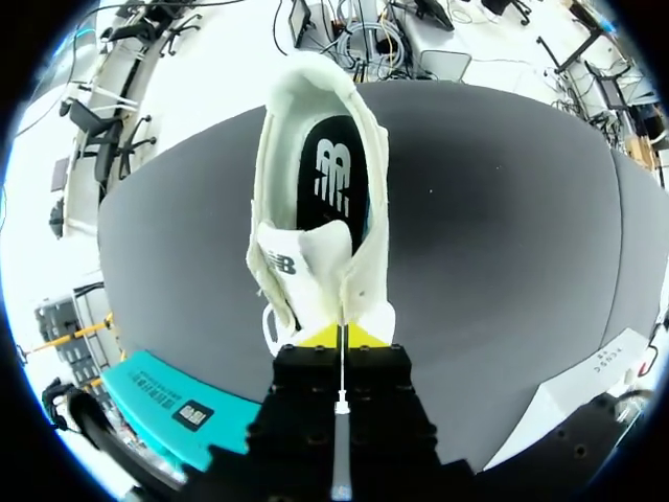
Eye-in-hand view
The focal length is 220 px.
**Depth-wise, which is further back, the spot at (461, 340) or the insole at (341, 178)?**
the spot at (461, 340)

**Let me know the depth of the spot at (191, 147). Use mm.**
about 237 millimetres

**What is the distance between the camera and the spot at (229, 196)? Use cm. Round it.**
about 23 centimetres

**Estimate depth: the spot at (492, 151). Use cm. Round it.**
about 17 centimetres

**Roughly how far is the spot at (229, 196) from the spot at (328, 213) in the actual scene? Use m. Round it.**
about 0.14 metres

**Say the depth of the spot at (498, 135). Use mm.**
about 167 millimetres

